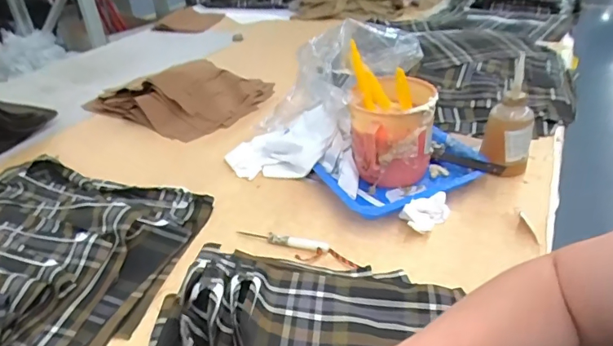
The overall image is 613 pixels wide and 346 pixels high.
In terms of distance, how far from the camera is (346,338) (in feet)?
1.392

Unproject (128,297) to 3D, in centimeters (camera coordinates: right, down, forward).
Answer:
(-20.4, 14.2, 52.6)

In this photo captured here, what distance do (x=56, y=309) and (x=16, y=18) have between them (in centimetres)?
237.6

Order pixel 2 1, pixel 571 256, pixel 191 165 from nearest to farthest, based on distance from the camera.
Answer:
pixel 571 256 < pixel 191 165 < pixel 2 1

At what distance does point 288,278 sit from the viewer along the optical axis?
0.488m

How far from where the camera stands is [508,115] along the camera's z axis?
62.2 cm

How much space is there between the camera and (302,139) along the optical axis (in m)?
0.707

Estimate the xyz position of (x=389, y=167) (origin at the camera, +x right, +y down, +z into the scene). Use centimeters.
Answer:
(11.3, -0.7, 62.9)

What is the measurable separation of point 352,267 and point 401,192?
162 mm

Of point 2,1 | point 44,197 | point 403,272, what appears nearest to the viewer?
point 403,272

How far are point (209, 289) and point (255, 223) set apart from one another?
0.211 meters

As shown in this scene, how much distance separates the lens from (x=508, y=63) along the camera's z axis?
89.6cm

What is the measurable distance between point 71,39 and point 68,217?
2.058 metres

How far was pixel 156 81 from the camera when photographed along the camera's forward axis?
2.875 ft

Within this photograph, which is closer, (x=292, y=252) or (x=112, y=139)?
(x=292, y=252)

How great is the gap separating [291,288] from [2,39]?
2466mm

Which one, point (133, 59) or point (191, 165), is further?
point (133, 59)

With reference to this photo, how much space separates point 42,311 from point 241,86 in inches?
22.93

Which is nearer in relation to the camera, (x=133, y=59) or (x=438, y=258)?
(x=438, y=258)

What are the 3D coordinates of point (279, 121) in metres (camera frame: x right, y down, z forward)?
(-0.049, -0.092, 0.831)

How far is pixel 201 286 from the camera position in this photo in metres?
0.423

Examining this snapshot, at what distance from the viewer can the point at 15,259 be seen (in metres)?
0.573

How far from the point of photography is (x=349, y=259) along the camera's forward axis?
21.47 inches
